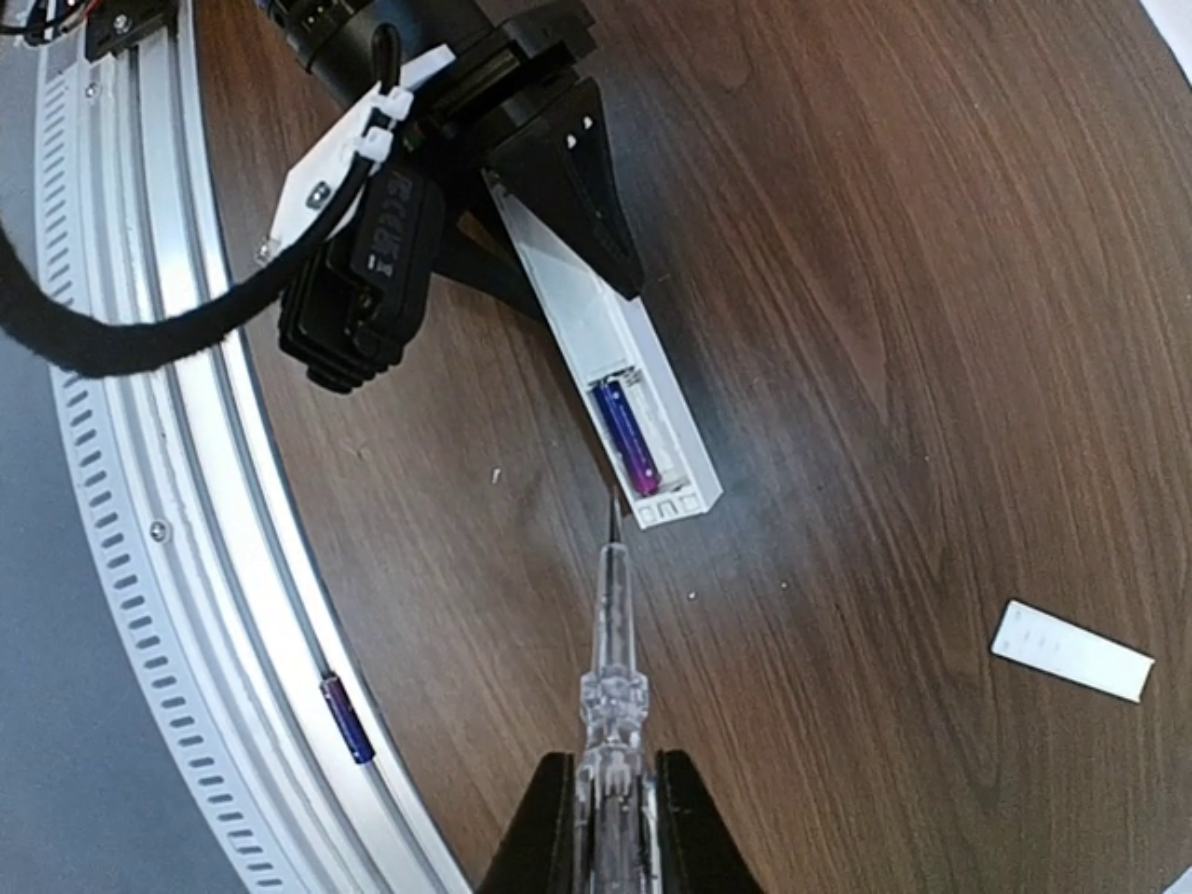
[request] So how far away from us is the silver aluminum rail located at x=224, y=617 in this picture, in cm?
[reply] 25.8 cm.
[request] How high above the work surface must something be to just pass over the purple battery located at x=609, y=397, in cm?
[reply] 4.3 cm.
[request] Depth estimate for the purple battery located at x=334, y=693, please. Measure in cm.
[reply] 25.7 cm.
